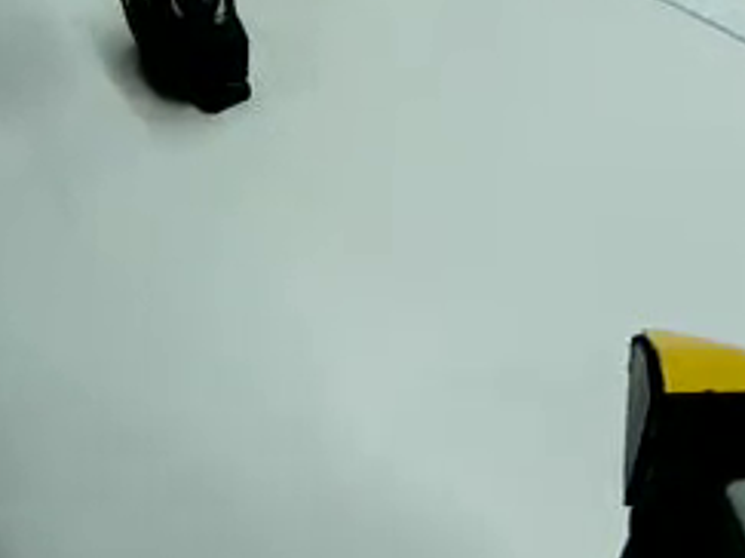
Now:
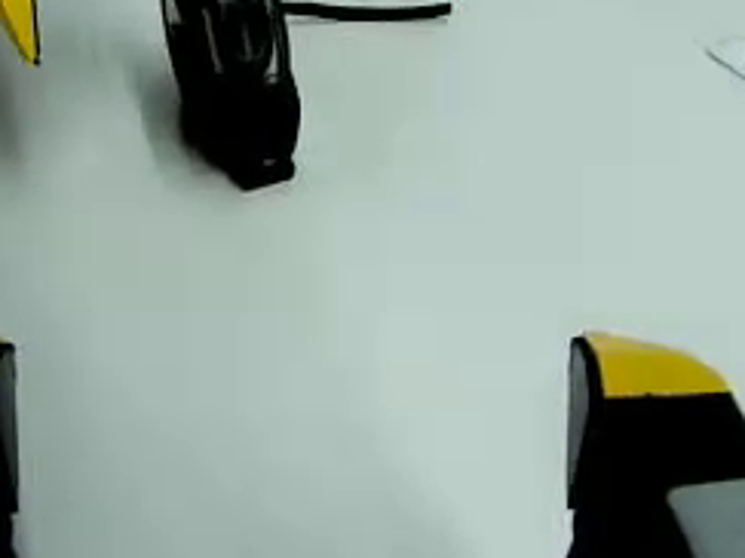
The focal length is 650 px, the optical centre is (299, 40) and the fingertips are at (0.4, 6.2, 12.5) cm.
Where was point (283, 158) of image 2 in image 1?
[241, 81]
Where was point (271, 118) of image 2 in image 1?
[222, 51]
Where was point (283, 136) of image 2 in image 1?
[236, 63]
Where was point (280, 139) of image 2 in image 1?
[234, 66]
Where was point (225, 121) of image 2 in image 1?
[182, 59]
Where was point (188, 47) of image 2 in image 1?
[147, 3]
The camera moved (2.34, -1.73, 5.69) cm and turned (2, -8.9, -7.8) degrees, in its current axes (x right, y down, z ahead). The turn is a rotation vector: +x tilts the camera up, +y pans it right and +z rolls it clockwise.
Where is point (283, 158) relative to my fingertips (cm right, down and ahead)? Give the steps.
Same point in image 1: (241, 81)
Lens distortion: small
Without the rotation = (241, 81) rotated by (-2, 8.9, 7.8) degrees = (335, 102)
Disparity in y = 102 − 158 = -56 px
Pixels from centre = 102 − 40 = 62 px
Depth = (focal length × move down − pixels from centre × move ahead) / disparity = (650 × (-1.73) − 62 × 5.69) / (-56) = (-1124.5 − 352.78) / (-56) = -1477.28 / (-56) = 26.4 cm
Right of the camera = (x − centre x) × depth / focal length = (283 − 299) × 26.4 / 650 = -0.6 cm
Down from the camera = (y − centre y) × depth / focal length = (158 − 40) × 26.4 / 650 = 4.8 cm
From the fingertips = (right, down, depth) − fingertips = (-0.6, 4.8, 26.4) − (0.4, 6.2, 12.5) = (-1.0, -1.4, 13.9) cm
Would the fingertips close on that exact spot? no
